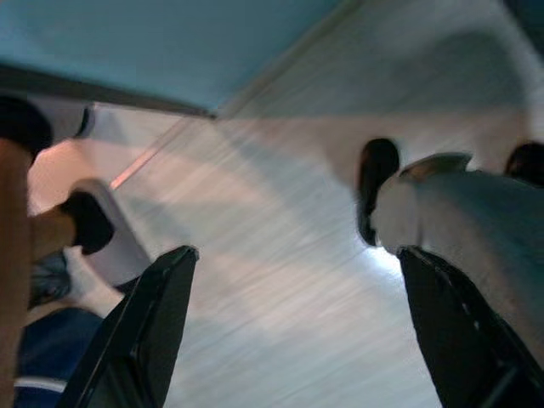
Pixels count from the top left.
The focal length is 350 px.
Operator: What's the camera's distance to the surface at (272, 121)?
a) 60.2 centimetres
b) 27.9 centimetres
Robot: a)
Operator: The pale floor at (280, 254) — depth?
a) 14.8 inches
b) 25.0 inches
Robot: b)
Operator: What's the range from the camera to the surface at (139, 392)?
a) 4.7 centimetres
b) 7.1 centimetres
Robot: b)
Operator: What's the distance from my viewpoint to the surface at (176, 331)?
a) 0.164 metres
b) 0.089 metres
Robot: b)
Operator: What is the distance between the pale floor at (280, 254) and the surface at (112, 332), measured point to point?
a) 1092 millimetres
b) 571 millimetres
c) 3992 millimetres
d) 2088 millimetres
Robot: b)
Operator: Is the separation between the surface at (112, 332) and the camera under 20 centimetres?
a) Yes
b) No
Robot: a)
